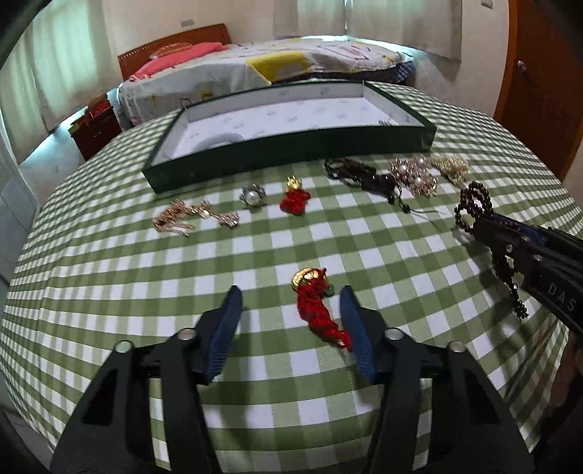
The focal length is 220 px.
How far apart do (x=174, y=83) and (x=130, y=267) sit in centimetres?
92.1

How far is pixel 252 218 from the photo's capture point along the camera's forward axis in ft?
0.577

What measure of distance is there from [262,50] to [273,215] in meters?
0.900

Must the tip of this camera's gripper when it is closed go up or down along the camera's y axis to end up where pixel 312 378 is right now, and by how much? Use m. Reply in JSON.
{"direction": "down", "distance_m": 0.041}

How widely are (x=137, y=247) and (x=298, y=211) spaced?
0.147 meters

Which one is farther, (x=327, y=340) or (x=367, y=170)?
(x=367, y=170)

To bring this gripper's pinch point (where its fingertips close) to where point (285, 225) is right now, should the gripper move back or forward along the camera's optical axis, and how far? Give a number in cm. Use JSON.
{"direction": "forward", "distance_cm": 3.8}

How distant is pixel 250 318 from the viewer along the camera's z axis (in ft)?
0.412

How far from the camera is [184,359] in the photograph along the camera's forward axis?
0.060m

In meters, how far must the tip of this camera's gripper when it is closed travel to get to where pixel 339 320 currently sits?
0.033

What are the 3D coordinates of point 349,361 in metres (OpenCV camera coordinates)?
(0.032, 0.068, 0.105)

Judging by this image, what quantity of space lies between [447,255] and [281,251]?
125mm

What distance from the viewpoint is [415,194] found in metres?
0.181

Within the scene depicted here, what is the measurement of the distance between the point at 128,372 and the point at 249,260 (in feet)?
0.361

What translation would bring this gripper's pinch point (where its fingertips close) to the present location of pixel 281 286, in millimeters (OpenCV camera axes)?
(-6, -3, 8)

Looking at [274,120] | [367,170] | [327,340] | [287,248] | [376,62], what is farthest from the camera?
[376,62]

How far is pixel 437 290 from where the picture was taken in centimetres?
12.3

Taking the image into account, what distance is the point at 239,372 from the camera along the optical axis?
0.105m

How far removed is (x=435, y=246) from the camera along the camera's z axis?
0.145m

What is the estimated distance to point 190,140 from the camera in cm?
28.1

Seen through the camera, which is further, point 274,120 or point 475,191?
point 274,120

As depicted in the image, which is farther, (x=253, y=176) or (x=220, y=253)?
(x=253, y=176)

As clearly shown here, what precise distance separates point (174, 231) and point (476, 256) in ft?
0.830

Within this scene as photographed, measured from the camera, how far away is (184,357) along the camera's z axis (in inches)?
2.42

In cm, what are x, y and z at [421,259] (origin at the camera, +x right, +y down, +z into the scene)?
(9.2, 1.7, 14.0)

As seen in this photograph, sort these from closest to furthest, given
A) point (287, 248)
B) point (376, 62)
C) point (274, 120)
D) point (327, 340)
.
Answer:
point (327, 340) < point (287, 248) < point (274, 120) < point (376, 62)

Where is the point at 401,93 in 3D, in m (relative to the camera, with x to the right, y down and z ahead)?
(0.242, -0.312, 0.378)
